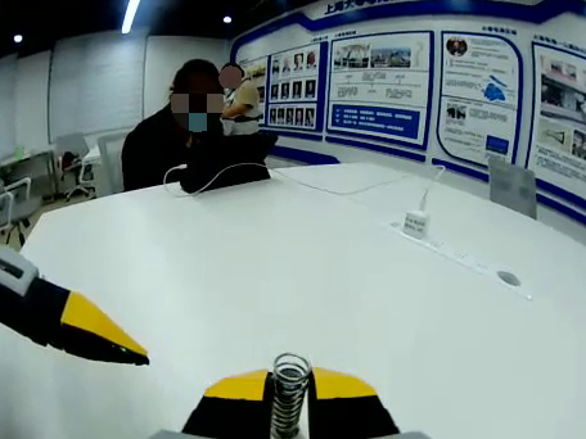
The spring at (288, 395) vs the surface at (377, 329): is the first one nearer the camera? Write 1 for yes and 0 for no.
1
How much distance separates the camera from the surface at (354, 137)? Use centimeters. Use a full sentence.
In camera coordinates, the surface at (354, 137) has a depth of 259.3 cm.
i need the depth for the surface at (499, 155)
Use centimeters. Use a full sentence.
From where the picture was taken, the surface at (499, 155) is about 150.0 cm away.
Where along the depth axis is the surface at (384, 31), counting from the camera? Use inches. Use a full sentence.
The surface at (384, 31) appears at a camera distance of 76.6 in.
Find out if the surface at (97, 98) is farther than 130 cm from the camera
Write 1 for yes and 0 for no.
1
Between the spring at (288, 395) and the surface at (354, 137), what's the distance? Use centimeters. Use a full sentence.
The estimated distance from the surface at (354, 137) to the spring at (288, 395) is 272.3 cm.
